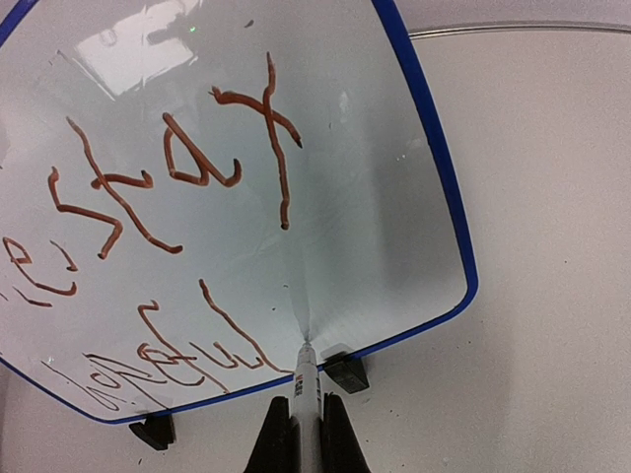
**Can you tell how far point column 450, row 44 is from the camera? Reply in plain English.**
Close to 0.275 m.

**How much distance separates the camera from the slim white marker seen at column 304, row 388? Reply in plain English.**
That's 0.101 m.

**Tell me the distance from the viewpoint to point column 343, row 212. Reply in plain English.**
I'd say 0.118 m.

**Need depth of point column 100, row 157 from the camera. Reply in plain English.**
Roughly 0.095 m from the viewpoint.

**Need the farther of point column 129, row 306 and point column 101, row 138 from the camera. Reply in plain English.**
Point column 129, row 306 lies farther out.

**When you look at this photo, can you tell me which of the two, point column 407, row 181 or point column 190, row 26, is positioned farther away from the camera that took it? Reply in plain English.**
Point column 407, row 181 is the more distant one.

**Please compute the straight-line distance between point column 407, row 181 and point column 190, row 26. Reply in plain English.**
Somewhere around 0.084 m.

